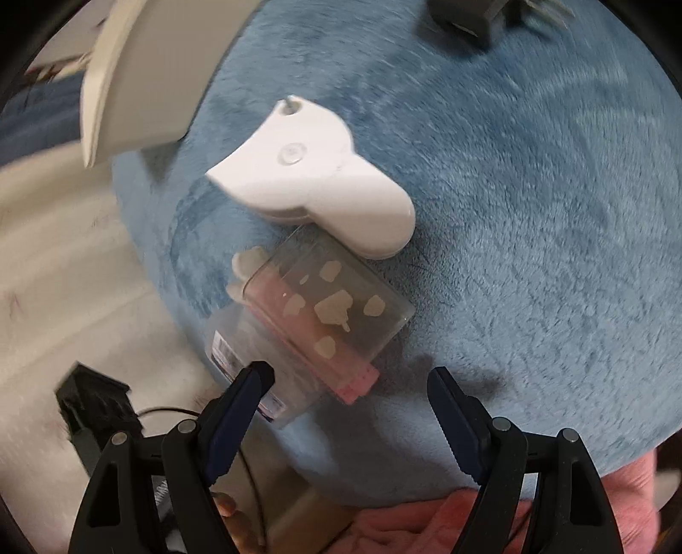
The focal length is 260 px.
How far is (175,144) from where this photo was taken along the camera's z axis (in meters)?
0.140

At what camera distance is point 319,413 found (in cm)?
17.3

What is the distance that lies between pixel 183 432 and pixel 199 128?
16.7 centimetres

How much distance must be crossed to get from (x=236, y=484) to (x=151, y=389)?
18.1cm

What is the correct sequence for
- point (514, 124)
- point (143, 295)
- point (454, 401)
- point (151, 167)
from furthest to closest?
1. point (143, 295)
2. point (151, 167)
3. point (454, 401)
4. point (514, 124)

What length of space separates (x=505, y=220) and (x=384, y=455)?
162mm

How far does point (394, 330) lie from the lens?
112 mm

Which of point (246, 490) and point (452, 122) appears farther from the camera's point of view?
point (246, 490)

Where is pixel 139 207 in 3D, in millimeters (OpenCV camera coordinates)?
(-223, -101, 206)

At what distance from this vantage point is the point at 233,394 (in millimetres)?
87

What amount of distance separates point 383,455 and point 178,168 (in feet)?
0.833

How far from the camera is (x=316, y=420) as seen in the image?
18.0 cm

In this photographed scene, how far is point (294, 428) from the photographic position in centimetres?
20.4

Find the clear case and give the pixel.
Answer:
[333,307]

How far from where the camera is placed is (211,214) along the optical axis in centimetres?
14.4

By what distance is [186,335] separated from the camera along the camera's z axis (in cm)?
24.2

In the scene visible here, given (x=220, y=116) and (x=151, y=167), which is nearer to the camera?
(x=220, y=116)

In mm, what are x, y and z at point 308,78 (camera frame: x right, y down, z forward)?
(-16, -95, 81)
